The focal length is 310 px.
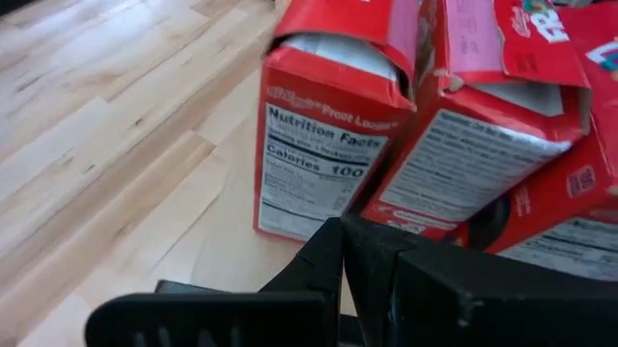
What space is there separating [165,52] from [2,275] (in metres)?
0.357

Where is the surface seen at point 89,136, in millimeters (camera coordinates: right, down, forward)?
(-284, -51, 395)

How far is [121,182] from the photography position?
369mm

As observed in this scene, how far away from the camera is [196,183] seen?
38.3 centimetres

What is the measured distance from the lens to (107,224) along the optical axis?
0.342 metres

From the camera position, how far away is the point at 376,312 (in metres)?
0.066

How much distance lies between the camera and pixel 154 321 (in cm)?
3.7

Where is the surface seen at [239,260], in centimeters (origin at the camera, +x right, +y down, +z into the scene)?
(-7.9, 9.3, 34.1)

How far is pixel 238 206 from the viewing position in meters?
0.375

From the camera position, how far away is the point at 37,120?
1.298 feet

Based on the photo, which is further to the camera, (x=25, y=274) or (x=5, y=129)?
(x=5, y=129)

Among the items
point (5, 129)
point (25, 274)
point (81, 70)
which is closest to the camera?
point (25, 274)

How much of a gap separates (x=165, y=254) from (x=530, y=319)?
35.7 centimetres

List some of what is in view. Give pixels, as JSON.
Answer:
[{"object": "red boxes", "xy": [328, 145]}]

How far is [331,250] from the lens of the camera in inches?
3.09

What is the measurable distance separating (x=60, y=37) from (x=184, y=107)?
243mm

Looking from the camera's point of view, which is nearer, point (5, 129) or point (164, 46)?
point (5, 129)

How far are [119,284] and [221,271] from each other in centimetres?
10.0
